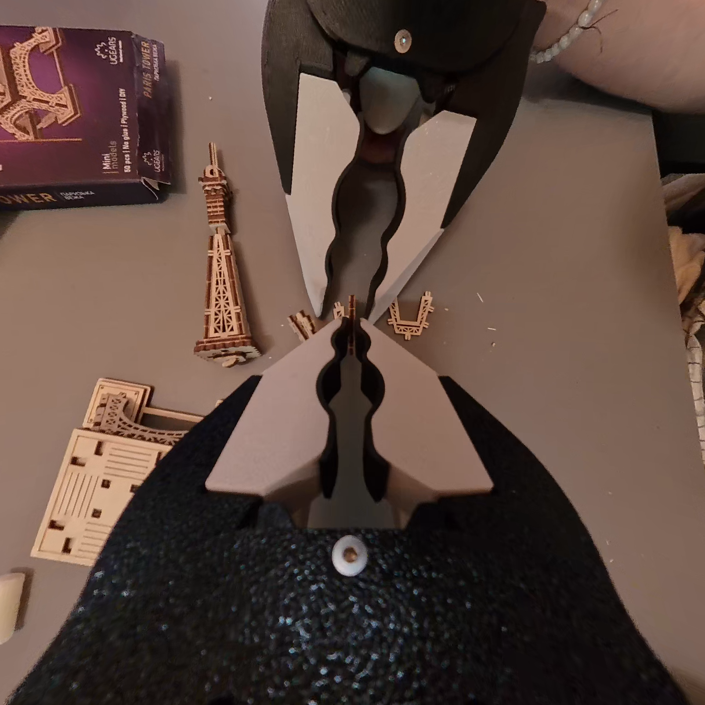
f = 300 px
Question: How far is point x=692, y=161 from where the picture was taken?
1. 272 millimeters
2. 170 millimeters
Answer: 1

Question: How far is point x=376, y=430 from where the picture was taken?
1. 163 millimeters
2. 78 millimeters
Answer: 2

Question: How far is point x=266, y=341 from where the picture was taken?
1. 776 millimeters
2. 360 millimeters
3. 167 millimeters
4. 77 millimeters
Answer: 3

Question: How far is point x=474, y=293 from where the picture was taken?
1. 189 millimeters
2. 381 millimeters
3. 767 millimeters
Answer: 1

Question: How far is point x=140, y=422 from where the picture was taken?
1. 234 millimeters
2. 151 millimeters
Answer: 2

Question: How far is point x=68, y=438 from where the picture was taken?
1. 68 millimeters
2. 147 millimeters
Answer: 2

